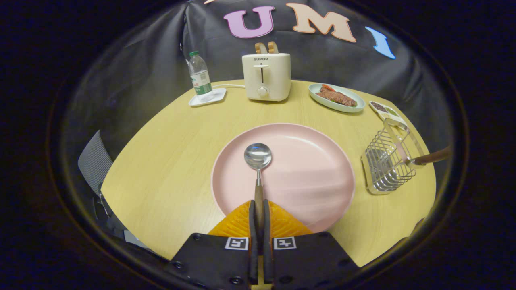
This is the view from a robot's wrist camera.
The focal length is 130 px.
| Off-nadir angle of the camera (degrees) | 43 |
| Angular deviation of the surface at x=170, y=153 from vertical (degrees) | 90 |
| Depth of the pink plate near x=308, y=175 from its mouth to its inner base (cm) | 2.5 |
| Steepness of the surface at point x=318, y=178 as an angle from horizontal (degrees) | 3 |
